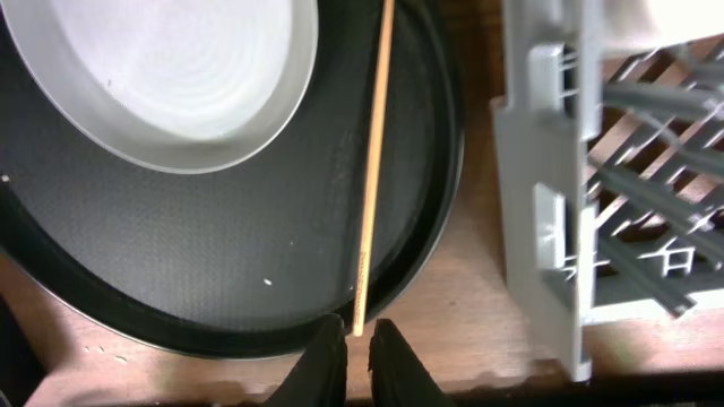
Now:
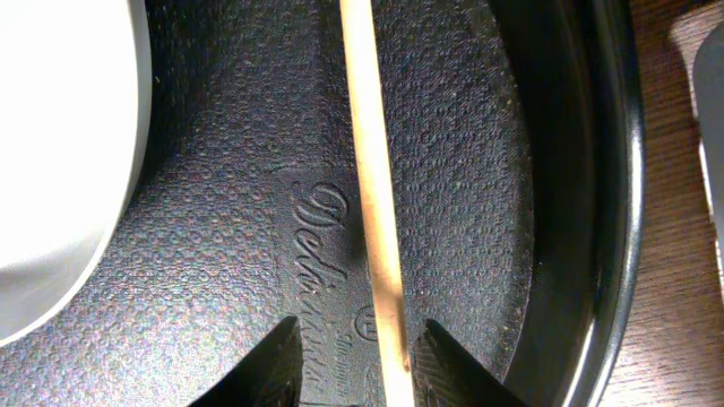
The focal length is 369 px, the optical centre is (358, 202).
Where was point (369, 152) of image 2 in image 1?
[377, 125]
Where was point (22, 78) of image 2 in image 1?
[247, 68]
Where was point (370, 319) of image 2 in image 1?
[361, 197]
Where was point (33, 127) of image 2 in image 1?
[244, 87]
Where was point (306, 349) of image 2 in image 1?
[329, 208]
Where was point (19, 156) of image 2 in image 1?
[233, 98]
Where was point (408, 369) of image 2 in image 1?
[374, 212]
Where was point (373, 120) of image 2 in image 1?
[381, 114]
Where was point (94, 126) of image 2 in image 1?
[270, 92]
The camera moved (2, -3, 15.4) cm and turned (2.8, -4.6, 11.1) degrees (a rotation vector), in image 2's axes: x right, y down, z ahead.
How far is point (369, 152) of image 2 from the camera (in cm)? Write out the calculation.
Match in image 1: (377, 125)
Lens distortion: small
Without the rotation = (377, 125) rotated by (-2.8, 4.6, -11.1) degrees = (393, 138)
Shift in x = 393 - 369 = 24 px
Pixels from centre = 393 - 358 = 35 px
Depth = (focal length * move right - pixels from centre * move ahead) / shift = (369 * 2 - 35 * 15.4) / 24 = (738 - 539) / 24 = 199 / 24 = 8.3 cm
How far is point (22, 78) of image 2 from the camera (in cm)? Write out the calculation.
Match in image 1: (247, 68)
Lens distortion: small
Without the rotation = (247, 68) rotated by (-2.8, 4.6, -11.1) degrees = (259, 111)
Shift in x = 259 - 22 = 237 px
Pixels from centre = 259 - 358 = -99 px
Depth = (focal length * move right - pixels from centre * move ahead) / shift = (369 * 2 - (-99) * 15.4) / 237 = (738 - (-1524.6)) / 237 = 2262.6 / 237 = 9.5 cm
